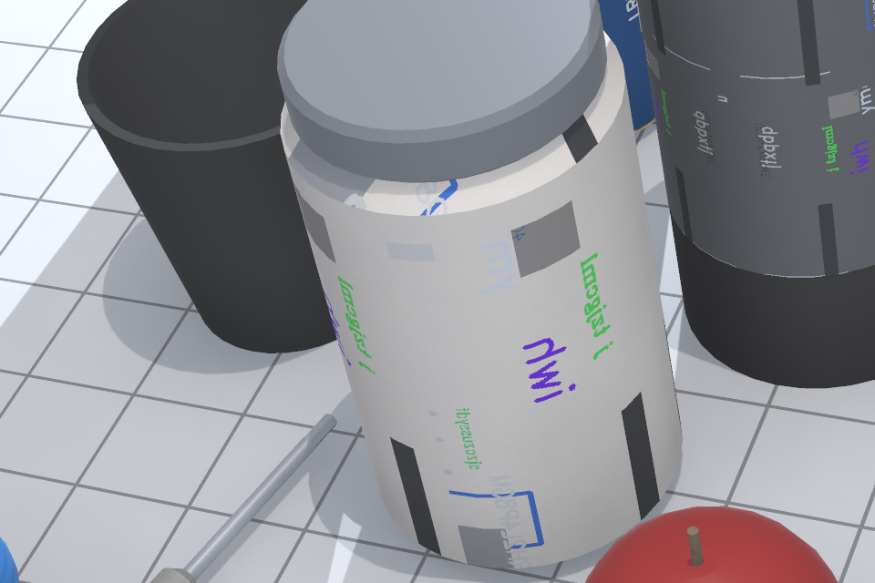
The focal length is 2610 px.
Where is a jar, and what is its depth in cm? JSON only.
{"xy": [486, 267], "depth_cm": 57.6}
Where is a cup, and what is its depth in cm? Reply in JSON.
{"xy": [214, 188], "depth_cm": 67.1}
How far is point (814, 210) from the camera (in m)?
0.64
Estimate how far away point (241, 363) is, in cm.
72.5
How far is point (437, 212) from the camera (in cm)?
56.6
